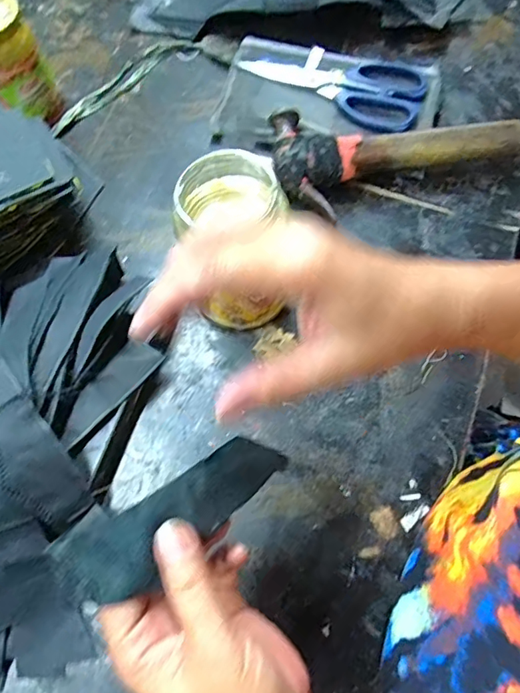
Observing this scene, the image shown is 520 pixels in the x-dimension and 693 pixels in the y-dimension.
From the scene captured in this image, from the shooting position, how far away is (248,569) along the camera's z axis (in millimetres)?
362

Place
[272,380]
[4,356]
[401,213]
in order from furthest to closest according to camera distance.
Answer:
[401,213] → [4,356] → [272,380]

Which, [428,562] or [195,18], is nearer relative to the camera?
[428,562]

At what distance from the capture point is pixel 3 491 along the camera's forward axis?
32.8 centimetres

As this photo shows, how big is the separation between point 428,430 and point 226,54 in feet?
1.436

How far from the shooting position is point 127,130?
51.4 centimetres

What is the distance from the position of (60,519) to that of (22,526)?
0.023 metres

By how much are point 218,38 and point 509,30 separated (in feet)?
1.014

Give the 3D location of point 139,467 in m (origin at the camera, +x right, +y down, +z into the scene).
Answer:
(-0.093, 0.094, 0.393)

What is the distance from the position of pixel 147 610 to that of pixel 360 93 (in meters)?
0.466

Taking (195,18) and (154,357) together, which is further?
(195,18)

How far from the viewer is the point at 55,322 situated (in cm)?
37.8

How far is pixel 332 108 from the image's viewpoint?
1.607ft

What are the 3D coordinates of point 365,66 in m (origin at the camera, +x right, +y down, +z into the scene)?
(0.104, -0.276, 0.502)

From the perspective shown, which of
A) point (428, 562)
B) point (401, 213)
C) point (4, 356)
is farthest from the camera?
point (401, 213)

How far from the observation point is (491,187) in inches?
18.42

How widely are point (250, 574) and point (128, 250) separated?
291mm

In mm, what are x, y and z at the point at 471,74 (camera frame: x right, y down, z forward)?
(217, -280, 522)

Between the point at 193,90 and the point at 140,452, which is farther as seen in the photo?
the point at 193,90

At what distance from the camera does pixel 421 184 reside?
1.556 feet

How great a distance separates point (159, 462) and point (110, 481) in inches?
1.56

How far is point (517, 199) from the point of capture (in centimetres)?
46.0

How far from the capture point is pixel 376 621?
344 millimetres
